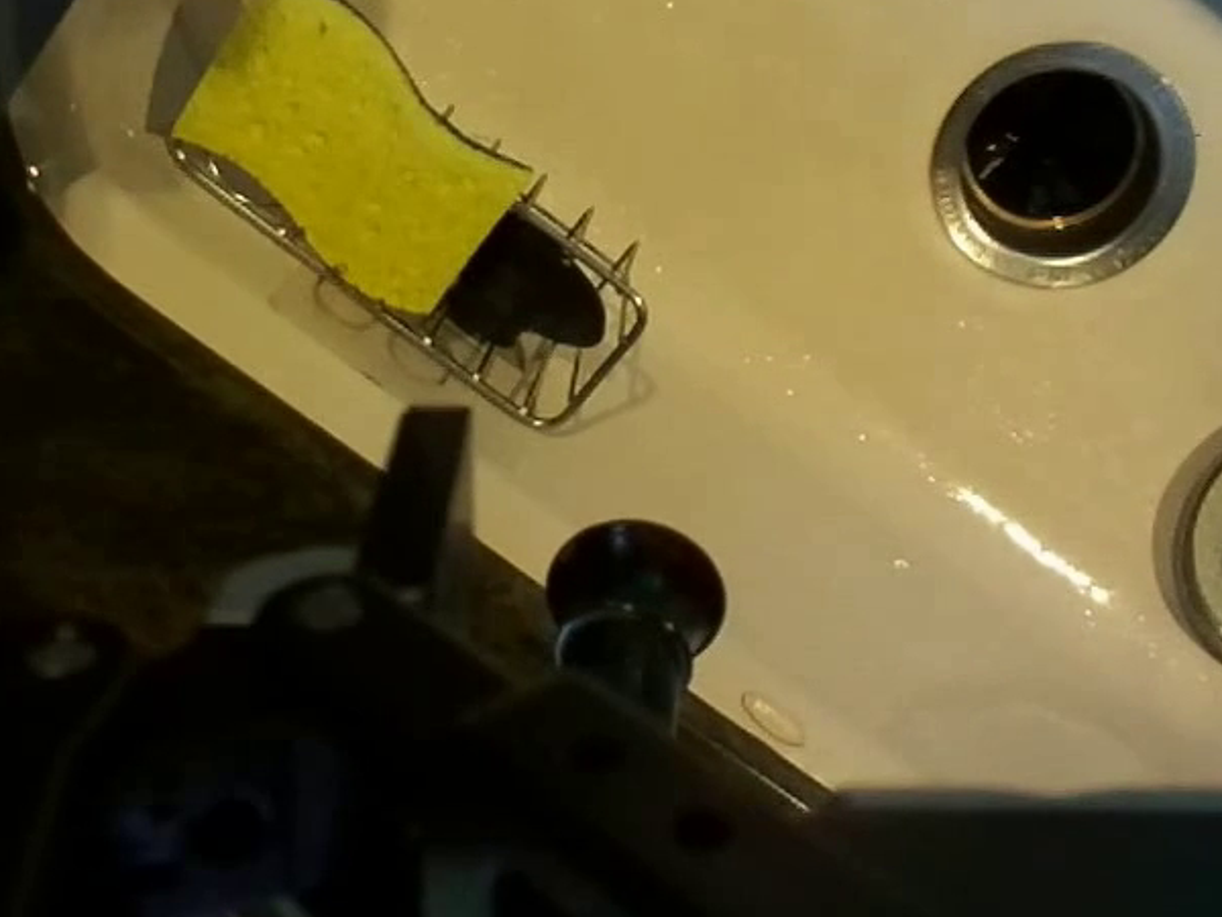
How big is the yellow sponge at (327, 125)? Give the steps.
True span ~ 11.4 cm
Opposite edges: (226, 39), (473, 249)
Span in the image = sqrt((473 - 226)**2 + (249 - 39)**2) = 324 px
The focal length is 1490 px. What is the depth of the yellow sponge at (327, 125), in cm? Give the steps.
Depth = focal length * true span / span in the image = 1490 * 11.4 / 324 = 52.4 cm
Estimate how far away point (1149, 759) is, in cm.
74.6
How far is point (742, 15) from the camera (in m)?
0.663
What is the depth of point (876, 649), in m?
0.748
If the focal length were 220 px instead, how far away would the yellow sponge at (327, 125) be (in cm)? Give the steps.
Depth = focal length * true span / span in the image = 220 * 11.4 / 324 = 7.7 cm
